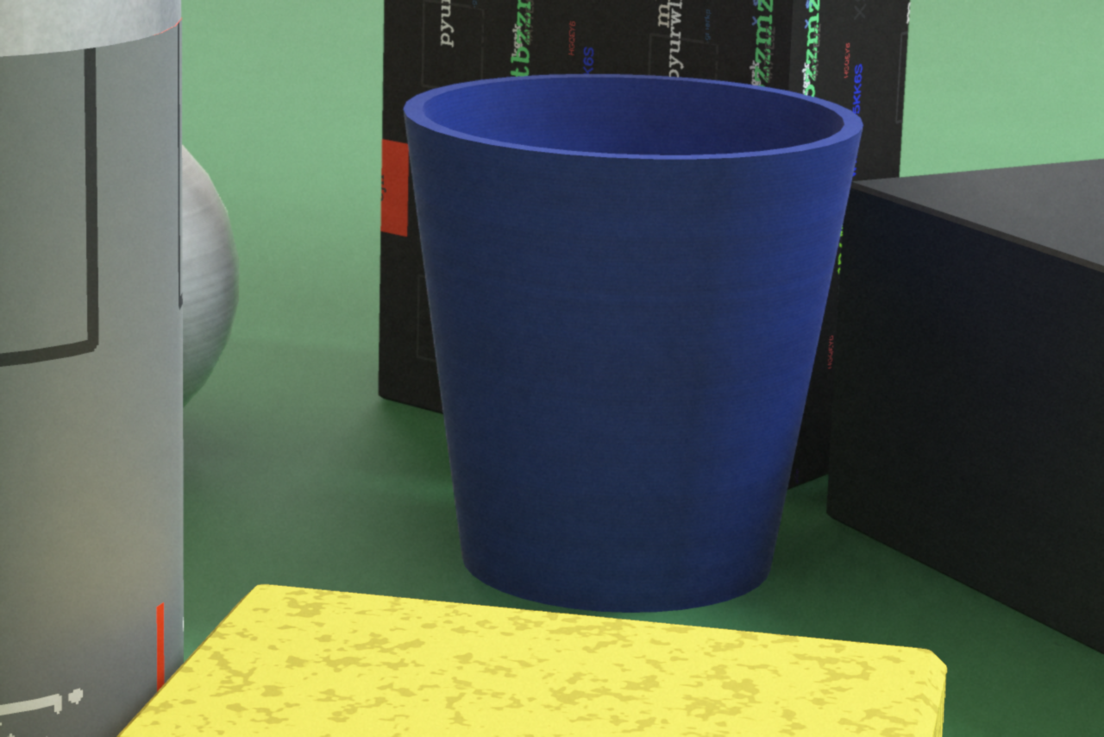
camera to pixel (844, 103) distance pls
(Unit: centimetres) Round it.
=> I'd estimate 54 centimetres.
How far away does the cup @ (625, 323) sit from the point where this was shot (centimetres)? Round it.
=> Around 46 centimetres.
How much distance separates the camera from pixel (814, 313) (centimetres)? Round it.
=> Close to 48 centimetres.
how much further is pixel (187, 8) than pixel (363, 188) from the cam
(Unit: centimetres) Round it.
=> My estimate is 30 centimetres.
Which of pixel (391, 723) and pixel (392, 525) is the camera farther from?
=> Pixel (392, 525), it's more distant.
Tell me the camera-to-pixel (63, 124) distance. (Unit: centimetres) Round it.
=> Roughly 36 centimetres.
